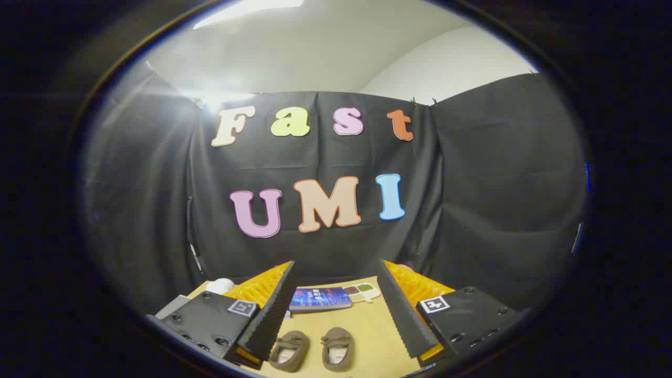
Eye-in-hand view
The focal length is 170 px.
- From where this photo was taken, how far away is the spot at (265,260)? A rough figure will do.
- 34 inches
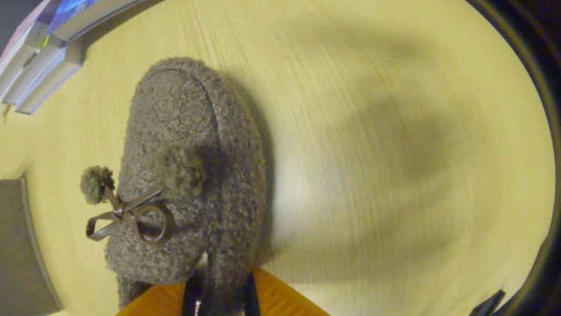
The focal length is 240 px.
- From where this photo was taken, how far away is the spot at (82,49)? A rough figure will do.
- 8 inches
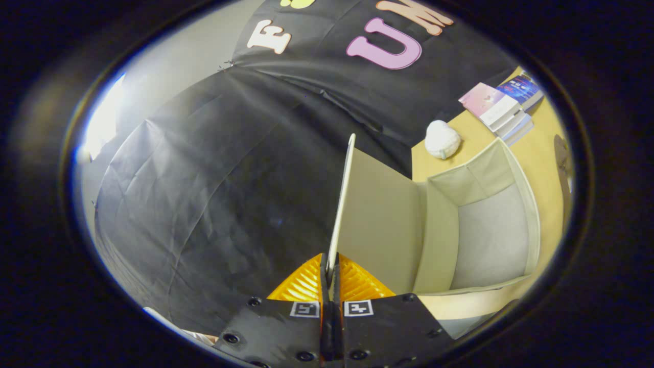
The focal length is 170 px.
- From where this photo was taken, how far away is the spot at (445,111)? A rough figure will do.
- 24 inches
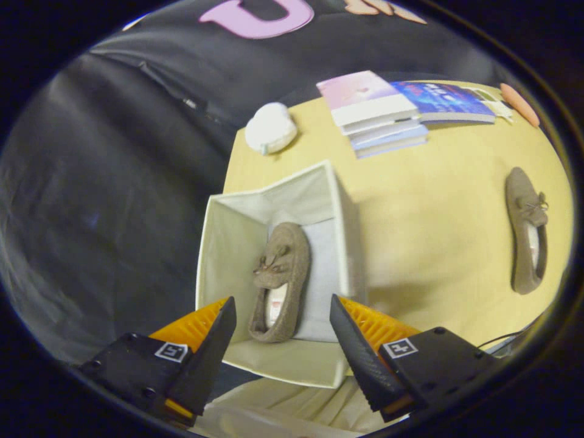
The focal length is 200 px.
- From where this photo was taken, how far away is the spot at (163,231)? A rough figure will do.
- 20 inches
